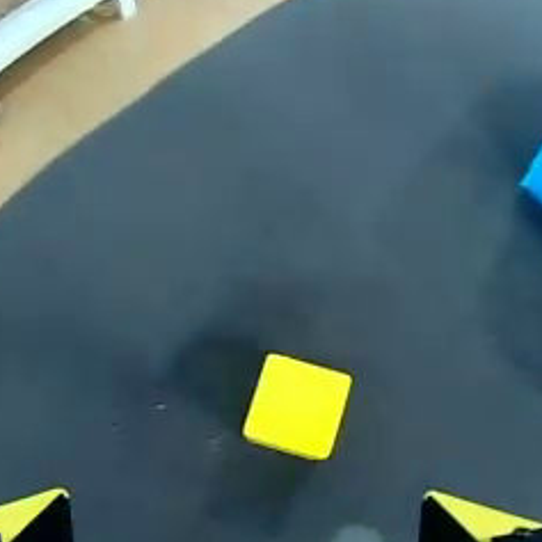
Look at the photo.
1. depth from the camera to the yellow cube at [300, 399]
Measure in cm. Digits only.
16.2
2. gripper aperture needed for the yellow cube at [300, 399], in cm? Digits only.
3.0
